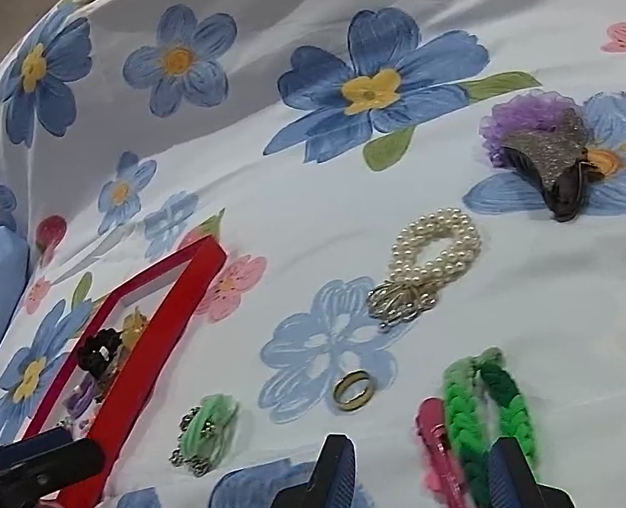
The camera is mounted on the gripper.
Of the point at x=260, y=75 and the point at x=484, y=269, which lies nearer to the camera? Reply in plain English.
Answer:
For the point at x=260, y=75 versus the point at x=484, y=269, closer to the camera is the point at x=484, y=269.
What distance is there between the point at x=260, y=75 and the point at x=524, y=403? Reply in plain English.
Answer:
In the real scene, the point at x=260, y=75 and the point at x=524, y=403 are separated by 57.0 cm, point to point.
At what distance from the camera does the point at x=67, y=33 appear? Reply in plain English.
Answer:
The scene depth at the point at x=67, y=33 is 62.7 cm.
In terms of depth, which comes first from the camera: the point at x=524, y=403 or the point at x=407, y=100? Reply in plain English.
Answer:
Between the point at x=524, y=403 and the point at x=407, y=100, the one that comes first in depth is the point at x=524, y=403.
What's the camera's distance to the point at x=335, y=254? Reply in plain English.
Answer:
The picture puts the point at x=335, y=254 at a depth of 34.2 cm.
How far off is the point at x=97, y=134 from whoever took this picture? Reply in plain English.
Answer:
From the lens, the point at x=97, y=134 is about 70.4 cm away.
